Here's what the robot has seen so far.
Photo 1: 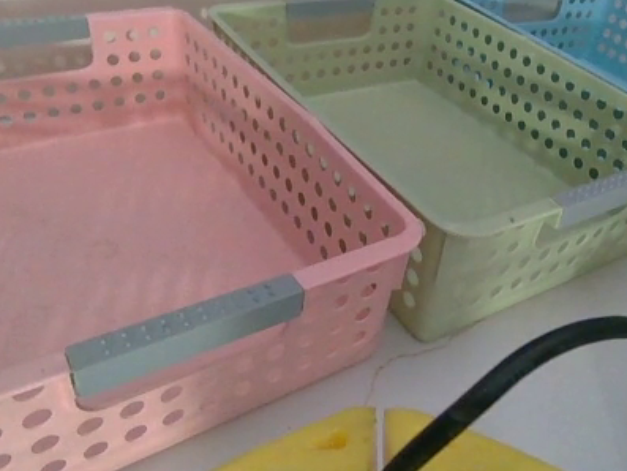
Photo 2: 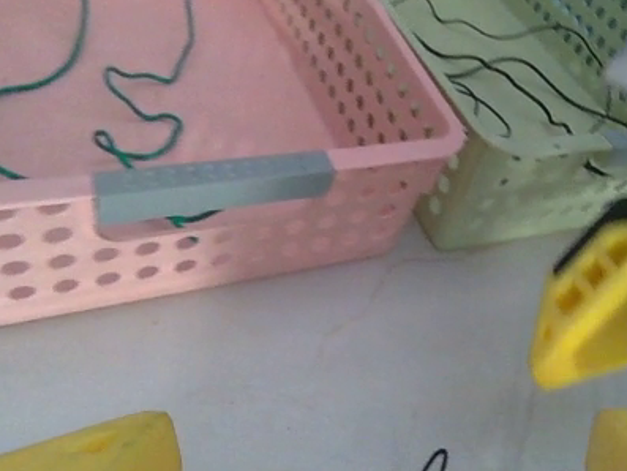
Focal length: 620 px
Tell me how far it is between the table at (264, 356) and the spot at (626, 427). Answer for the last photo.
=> 19.5 centimeters
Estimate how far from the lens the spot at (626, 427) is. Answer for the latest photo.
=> Roughly 8.0 centimeters from the viewpoint.
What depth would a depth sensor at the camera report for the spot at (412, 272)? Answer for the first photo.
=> The camera is 29.7 centimeters from the spot at (412, 272).
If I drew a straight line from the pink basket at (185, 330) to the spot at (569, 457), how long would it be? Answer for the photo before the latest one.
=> Roughly 18.1 centimeters.
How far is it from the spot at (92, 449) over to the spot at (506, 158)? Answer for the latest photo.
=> That's roughly 20.9 centimeters.
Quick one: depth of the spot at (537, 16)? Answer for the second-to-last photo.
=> About 58.1 centimeters from the camera.
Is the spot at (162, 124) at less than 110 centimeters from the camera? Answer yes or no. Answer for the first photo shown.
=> Yes
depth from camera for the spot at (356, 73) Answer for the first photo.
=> Its depth is about 53.0 centimeters.
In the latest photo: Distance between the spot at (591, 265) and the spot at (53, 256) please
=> 18.6 centimeters or so.
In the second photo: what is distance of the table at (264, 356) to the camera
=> Its depth is about 26.3 centimeters.
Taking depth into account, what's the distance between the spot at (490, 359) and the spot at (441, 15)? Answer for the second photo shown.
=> About 30.7 centimeters, straight-line.
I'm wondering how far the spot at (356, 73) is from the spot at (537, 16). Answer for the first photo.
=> I'd say 20.3 centimeters.
